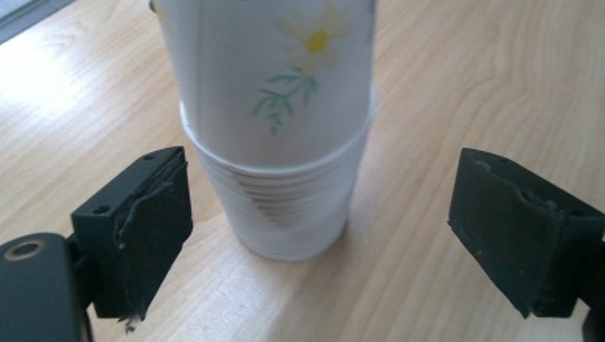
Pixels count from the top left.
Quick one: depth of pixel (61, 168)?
It's 22.7 cm away.
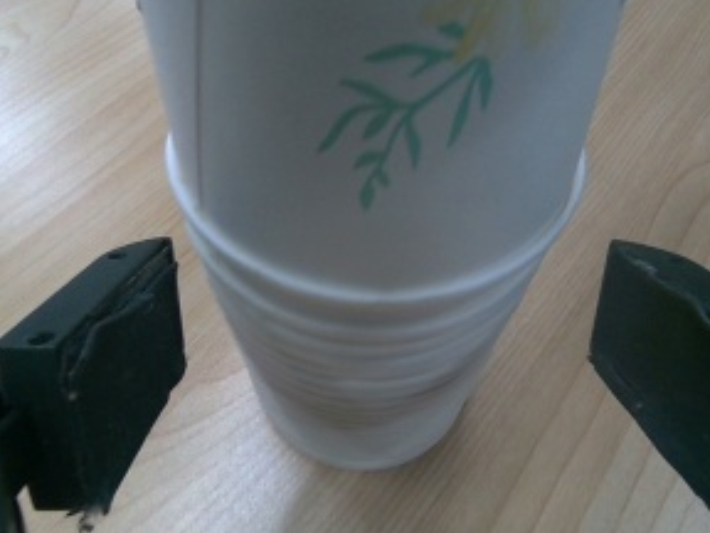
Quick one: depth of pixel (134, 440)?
It's 8.7 cm away.
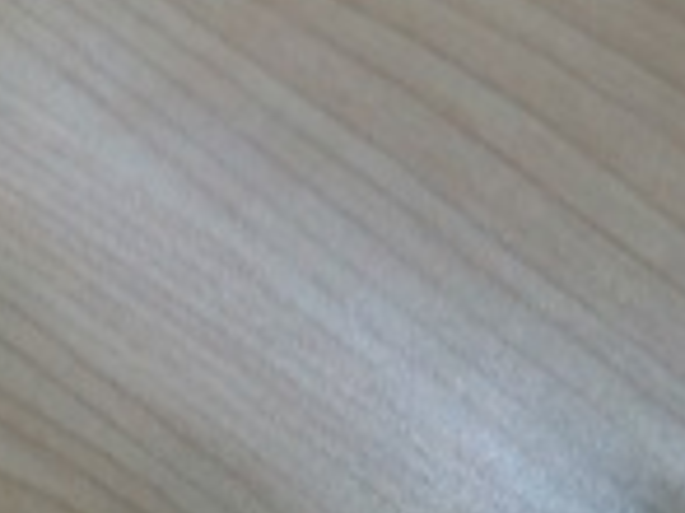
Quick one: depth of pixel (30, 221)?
It's 13.6 cm away.
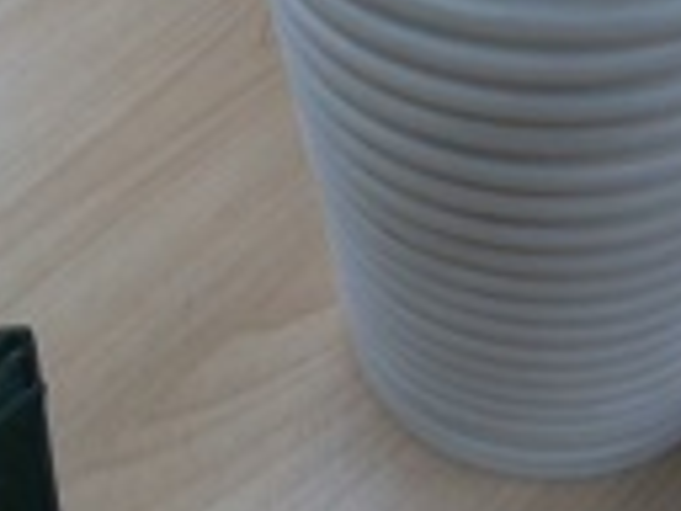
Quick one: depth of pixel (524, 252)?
It's 14.1 cm away.
